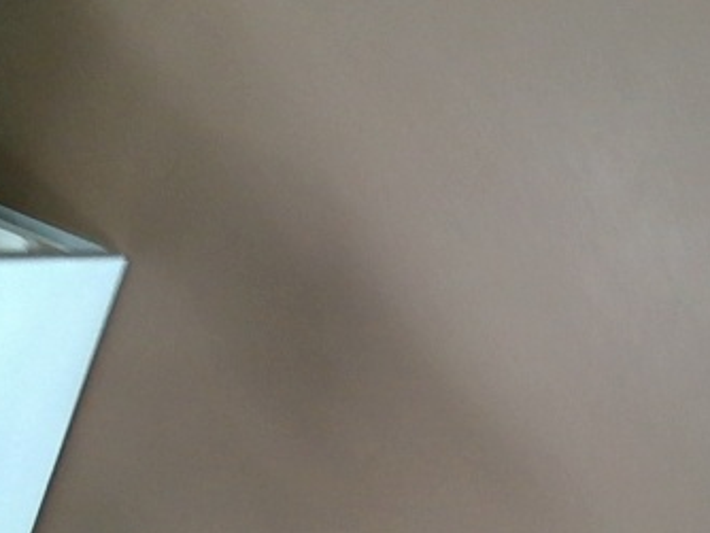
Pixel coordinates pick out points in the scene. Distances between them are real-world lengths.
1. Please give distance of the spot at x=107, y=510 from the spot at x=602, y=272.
35.9 centimeters.
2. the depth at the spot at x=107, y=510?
55.5 centimeters.
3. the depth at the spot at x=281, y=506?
53.1 centimeters.
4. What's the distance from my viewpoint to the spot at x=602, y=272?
48.8 centimeters.
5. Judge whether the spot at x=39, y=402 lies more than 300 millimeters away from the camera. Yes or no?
Yes.
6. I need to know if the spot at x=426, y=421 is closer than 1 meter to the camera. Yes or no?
Yes.
